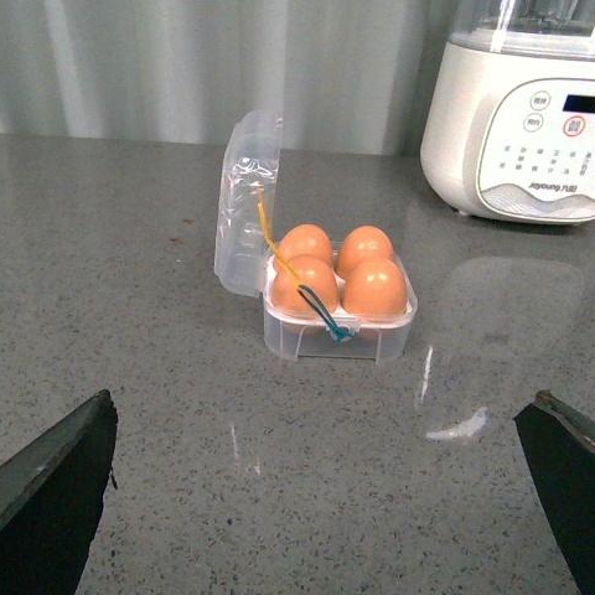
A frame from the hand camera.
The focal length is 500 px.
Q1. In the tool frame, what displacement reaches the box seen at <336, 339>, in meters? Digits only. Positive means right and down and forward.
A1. [+0.031, +0.104, +0.181]

